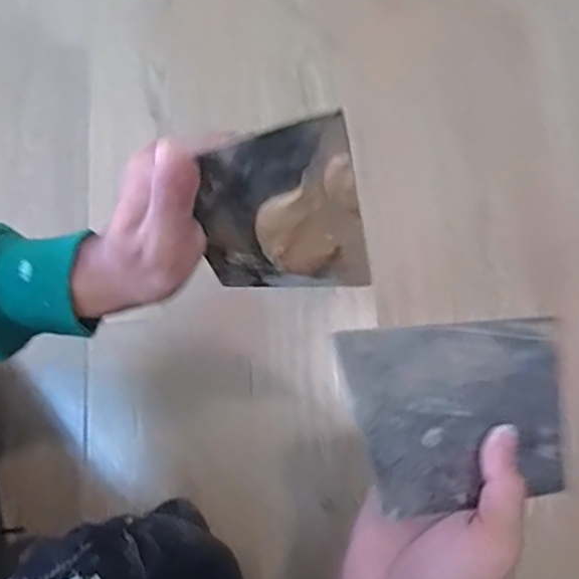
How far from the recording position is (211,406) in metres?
0.726

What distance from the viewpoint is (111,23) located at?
0.853 meters

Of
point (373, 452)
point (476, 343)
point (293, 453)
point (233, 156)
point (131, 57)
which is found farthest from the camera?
point (131, 57)

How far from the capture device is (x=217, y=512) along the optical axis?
27.21 inches

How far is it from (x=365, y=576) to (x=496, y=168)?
69.8 cm

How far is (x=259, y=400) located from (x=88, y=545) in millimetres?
438

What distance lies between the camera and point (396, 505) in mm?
304

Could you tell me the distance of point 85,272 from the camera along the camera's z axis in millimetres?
341

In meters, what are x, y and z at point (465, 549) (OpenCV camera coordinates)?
(0.085, 0.126, 0.288)

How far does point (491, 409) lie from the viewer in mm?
331

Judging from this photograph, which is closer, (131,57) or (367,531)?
(367,531)

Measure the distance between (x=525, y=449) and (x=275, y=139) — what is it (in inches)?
8.51

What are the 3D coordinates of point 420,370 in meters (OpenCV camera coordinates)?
(0.072, 0.045, 0.328)

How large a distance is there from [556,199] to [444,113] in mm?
203

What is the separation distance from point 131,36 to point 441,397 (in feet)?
2.403

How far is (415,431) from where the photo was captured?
31.9 centimetres

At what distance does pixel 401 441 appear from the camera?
1.034 feet

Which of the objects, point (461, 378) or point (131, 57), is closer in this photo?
point (461, 378)

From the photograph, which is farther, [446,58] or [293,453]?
[446,58]

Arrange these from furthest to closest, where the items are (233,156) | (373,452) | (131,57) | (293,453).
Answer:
(131,57), (293,453), (373,452), (233,156)

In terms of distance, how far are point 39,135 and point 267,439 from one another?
514 mm

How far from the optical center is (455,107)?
2.890 ft

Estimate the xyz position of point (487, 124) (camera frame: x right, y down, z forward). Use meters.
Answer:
(0.290, -0.242, 0.877)
